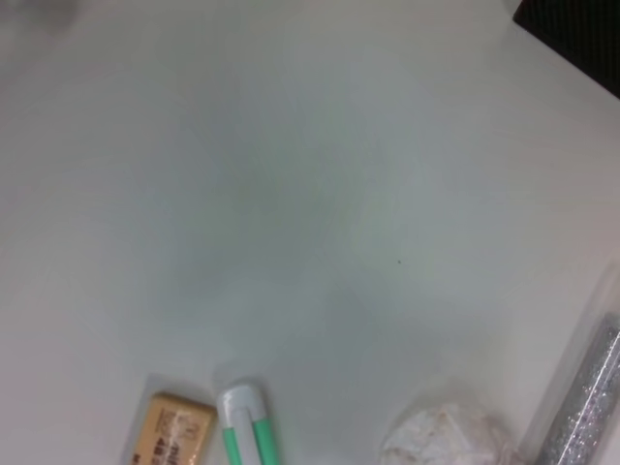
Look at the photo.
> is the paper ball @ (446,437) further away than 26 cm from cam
no
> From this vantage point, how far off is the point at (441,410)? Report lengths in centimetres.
The depth is 20.0 cm.
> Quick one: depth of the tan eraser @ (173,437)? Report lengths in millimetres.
It's about 193 mm away.
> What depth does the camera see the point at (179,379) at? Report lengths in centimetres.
Around 20.8 cm.
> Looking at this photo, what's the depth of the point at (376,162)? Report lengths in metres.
I'd say 0.215 m.
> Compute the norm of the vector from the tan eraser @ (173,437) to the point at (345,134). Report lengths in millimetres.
About 121 mm.
